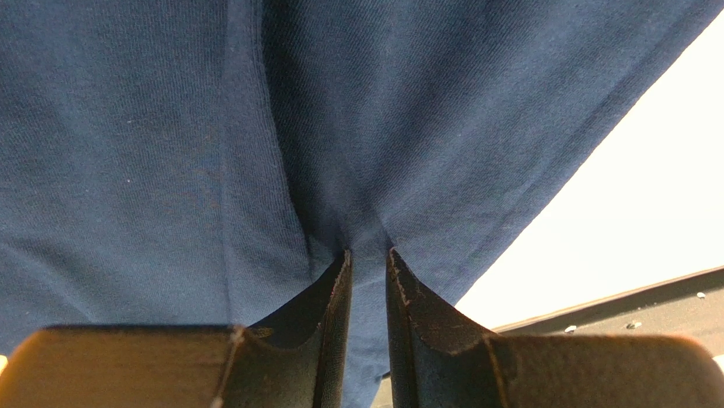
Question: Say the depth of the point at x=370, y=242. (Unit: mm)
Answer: 141 mm

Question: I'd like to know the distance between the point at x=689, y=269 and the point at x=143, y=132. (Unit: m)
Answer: 0.247 m

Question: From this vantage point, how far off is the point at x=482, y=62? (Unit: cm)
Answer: 9.3 cm

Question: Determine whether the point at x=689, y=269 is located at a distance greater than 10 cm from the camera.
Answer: yep

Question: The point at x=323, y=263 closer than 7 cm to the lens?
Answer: nope

